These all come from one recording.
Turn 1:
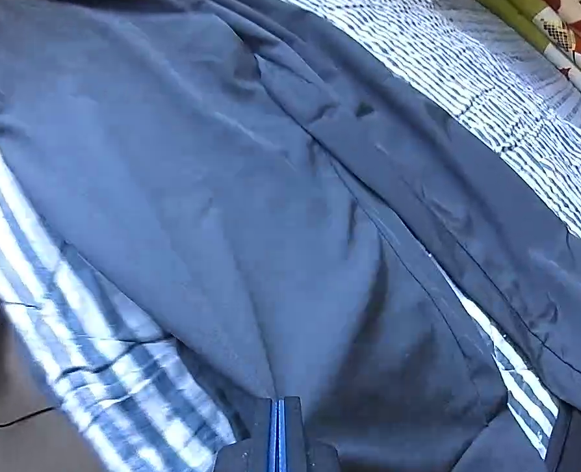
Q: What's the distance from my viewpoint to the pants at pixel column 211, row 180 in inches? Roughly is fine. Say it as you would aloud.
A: Nine inches.
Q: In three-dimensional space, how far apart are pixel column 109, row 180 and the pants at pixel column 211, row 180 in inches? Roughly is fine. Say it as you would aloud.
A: Two inches.
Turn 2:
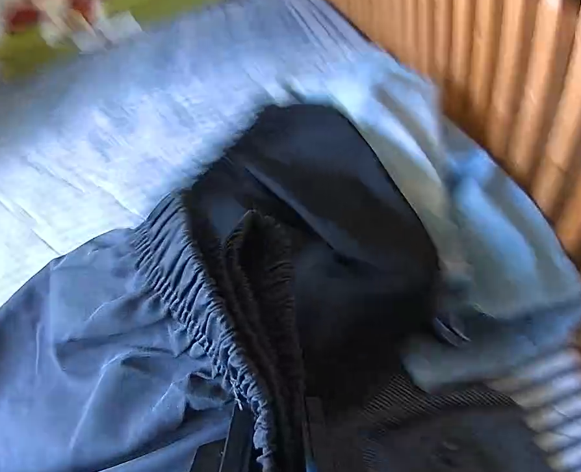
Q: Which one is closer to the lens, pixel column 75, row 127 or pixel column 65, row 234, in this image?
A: Pixel column 65, row 234.
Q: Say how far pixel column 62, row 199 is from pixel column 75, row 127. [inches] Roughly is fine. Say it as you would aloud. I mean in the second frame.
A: Ten inches.
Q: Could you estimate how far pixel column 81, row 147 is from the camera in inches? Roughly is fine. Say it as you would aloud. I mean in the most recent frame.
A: Twenty-five inches.
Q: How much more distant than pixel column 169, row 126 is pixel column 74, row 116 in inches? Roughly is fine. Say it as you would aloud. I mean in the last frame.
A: Five inches.
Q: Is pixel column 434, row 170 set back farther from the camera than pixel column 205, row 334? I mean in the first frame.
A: Yes.
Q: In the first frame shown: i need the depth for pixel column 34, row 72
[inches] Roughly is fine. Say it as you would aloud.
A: Ten inches.
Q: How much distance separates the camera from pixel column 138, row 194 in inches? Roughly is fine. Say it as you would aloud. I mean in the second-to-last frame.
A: Eight inches.
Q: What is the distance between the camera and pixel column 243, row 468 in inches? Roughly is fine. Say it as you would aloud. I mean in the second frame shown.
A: Three inches.
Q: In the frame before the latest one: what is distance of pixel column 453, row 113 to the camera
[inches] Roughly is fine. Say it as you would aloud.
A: Seventeen inches.
